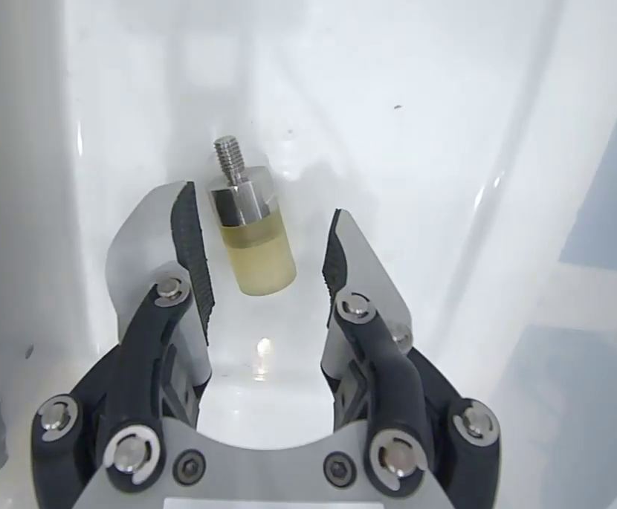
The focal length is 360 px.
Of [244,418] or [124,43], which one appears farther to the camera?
[244,418]

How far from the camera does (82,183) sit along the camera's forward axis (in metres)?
0.130

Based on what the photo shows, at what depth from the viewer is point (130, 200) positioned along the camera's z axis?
0.451 ft

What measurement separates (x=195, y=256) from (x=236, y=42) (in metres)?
0.078

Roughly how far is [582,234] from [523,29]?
0.098 meters

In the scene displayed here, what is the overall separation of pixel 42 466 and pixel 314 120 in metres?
0.128

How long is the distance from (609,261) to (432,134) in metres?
0.117

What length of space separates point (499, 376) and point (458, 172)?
124mm

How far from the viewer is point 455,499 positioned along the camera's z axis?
6.8 centimetres

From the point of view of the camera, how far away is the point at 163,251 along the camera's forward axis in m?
0.093

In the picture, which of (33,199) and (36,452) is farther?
(33,199)

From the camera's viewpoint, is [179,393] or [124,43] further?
[124,43]

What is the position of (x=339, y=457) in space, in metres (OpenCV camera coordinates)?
(0.005, 0.036, 0.067)

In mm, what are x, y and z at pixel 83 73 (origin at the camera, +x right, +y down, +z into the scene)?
(-81, -66, 112)

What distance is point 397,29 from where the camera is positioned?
0.124 m

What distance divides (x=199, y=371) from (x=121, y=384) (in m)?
0.027

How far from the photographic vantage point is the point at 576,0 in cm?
12.8

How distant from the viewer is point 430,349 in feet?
0.653

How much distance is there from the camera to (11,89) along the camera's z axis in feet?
0.297

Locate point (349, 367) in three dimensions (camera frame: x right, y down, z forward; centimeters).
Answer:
(0.9, 2.6, 8.8)

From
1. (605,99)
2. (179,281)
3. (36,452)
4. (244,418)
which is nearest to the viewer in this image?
(36,452)

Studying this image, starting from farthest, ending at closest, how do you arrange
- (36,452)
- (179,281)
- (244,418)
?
(244,418)
(179,281)
(36,452)

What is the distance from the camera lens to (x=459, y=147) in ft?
0.490
